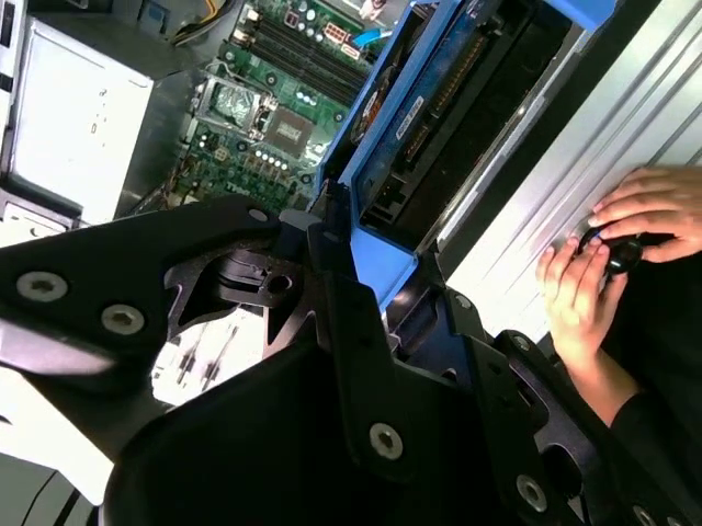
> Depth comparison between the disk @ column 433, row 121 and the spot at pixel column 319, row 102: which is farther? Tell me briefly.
The spot at pixel column 319, row 102 is more distant.
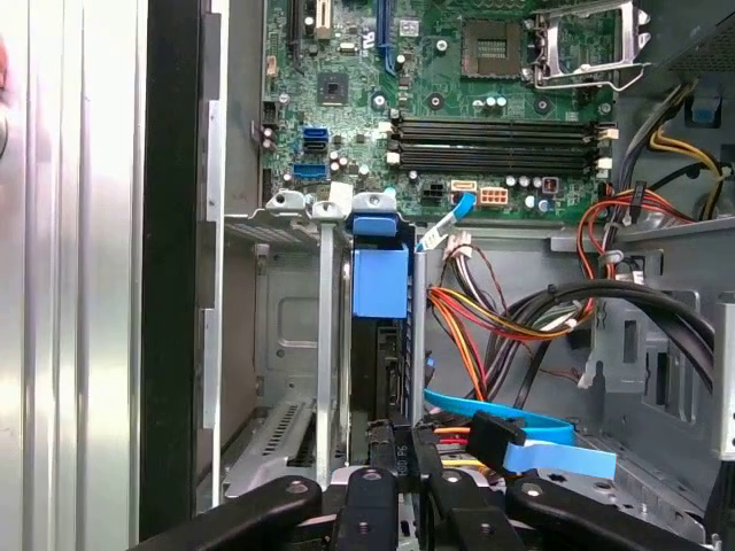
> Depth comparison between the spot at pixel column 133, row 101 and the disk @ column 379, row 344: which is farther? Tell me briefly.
The spot at pixel column 133, row 101 is more distant.
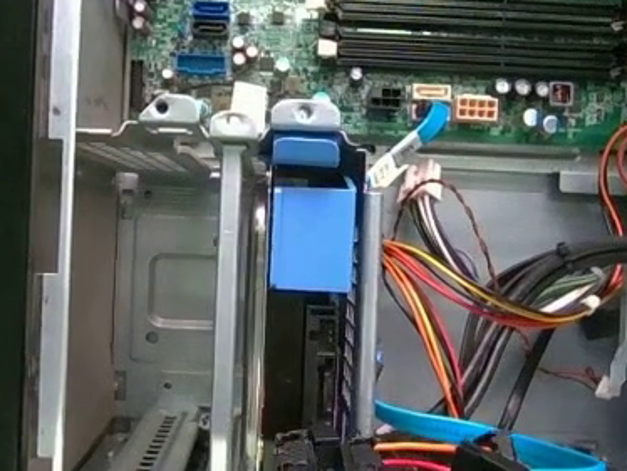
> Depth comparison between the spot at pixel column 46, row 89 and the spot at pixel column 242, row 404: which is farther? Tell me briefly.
The spot at pixel column 242, row 404 is more distant.
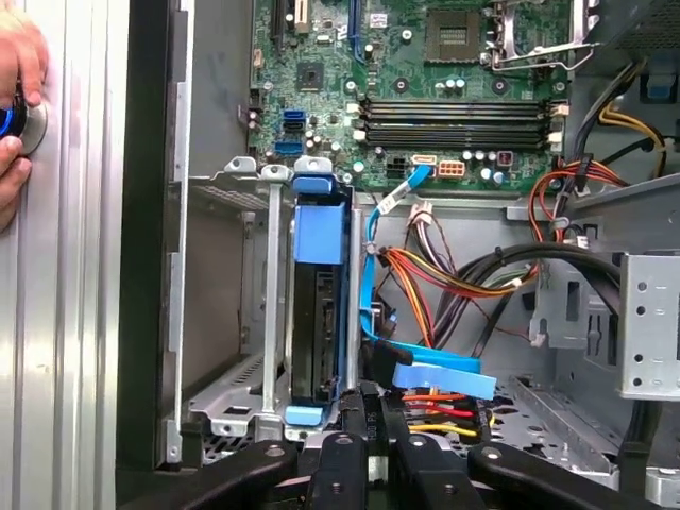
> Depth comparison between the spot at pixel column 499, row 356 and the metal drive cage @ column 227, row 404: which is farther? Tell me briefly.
The spot at pixel column 499, row 356 is more distant.
